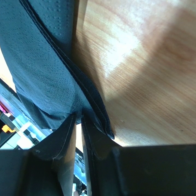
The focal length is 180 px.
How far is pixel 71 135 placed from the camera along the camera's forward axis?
0.107 m

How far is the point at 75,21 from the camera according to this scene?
73mm

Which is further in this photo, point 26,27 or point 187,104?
point 26,27

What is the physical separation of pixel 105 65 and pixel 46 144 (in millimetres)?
47

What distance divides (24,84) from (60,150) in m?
0.088

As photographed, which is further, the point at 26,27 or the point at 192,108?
the point at 26,27

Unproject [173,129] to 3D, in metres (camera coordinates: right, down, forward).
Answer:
(0.034, 0.014, 0.083)

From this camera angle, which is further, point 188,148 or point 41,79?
point 41,79

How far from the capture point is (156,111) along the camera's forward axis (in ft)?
0.270

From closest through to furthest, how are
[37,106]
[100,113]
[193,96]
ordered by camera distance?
[193,96] → [100,113] → [37,106]

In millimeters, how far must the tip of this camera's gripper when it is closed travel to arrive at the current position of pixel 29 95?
52

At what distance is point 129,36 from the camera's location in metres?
0.061

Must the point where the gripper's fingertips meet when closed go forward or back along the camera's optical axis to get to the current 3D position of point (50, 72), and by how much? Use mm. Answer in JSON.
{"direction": "back", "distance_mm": 41}

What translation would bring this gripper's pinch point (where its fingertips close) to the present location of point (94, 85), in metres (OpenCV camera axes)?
(0.013, -0.024, -0.047)

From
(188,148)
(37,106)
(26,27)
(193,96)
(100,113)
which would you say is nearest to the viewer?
(188,148)

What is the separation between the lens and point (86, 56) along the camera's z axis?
0.285ft

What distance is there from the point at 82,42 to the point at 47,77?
0.044 meters

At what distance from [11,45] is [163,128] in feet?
0.341

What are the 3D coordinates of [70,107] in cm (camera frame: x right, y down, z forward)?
(-2.1, 0.7, 12.9)

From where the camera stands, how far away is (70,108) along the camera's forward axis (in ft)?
0.426

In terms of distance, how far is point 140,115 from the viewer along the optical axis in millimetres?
93

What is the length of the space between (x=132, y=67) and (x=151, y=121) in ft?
0.108

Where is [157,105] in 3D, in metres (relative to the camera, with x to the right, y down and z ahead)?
(0.026, 0.003, 0.078)

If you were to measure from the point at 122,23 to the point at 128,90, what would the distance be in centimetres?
3.3

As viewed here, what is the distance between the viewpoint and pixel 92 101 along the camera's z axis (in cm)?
10.9

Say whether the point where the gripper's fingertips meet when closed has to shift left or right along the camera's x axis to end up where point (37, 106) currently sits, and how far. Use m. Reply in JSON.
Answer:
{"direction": "left", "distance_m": 0.044}

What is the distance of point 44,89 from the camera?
12.8 centimetres
